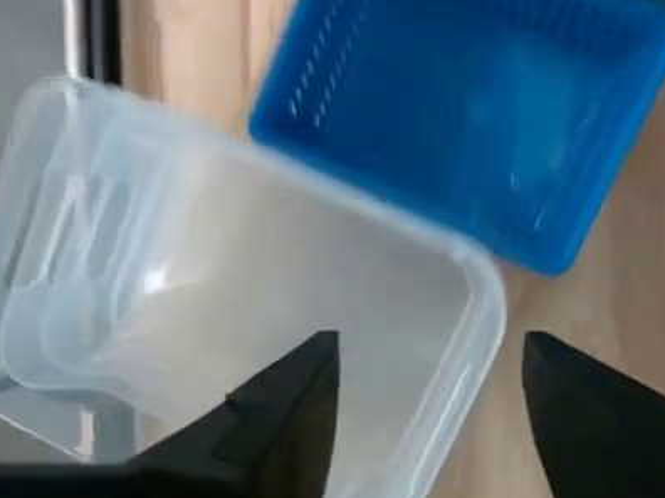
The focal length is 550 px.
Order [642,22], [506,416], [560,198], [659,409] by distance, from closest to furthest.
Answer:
1. [659,409]
2. [642,22]
3. [560,198]
4. [506,416]

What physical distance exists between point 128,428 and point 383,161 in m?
0.260

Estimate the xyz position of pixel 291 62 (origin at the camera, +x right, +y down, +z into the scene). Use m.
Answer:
(-0.018, -0.087, 0.260)

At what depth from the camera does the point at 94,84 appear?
0.393 metres

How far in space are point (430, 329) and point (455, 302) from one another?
2.1 centimetres

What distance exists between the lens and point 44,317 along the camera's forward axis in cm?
41.5

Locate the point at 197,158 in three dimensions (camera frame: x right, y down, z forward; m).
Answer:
(-0.089, -0.061, 0.379)

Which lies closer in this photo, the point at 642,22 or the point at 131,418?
the point at 642,22

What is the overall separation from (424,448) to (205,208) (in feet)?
0.685

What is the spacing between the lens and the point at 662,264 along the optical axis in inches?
11.88

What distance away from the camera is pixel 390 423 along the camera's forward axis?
0.312 m

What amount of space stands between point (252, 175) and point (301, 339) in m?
0.100

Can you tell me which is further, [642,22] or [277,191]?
[277,191]

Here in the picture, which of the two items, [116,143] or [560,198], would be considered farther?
[116,143]

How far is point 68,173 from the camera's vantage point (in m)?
0.403

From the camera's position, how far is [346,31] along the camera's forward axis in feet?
0.937

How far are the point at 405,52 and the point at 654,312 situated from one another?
21.0 centimetres

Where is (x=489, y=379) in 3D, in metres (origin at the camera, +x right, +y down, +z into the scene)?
(0.100, 0.083, 0.334)

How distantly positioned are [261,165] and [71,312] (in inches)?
7.59

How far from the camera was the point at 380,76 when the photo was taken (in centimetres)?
29.8

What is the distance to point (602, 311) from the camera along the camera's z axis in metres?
0.313

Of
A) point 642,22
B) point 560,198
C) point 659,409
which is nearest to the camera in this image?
point 659,409

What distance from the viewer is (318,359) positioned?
90mm
